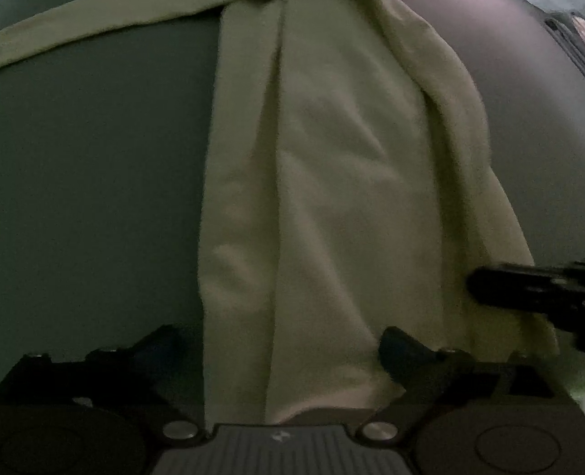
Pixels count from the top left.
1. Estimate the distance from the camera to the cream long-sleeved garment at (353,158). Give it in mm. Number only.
186
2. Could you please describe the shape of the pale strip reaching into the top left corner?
Long and narrow
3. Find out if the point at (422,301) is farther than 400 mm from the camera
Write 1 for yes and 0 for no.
0
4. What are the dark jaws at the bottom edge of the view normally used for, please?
Gripping and picking up objects
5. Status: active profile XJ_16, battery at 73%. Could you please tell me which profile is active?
XJ_16
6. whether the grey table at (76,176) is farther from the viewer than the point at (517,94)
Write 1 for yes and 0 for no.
0
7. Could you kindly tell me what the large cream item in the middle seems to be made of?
Soft fabric
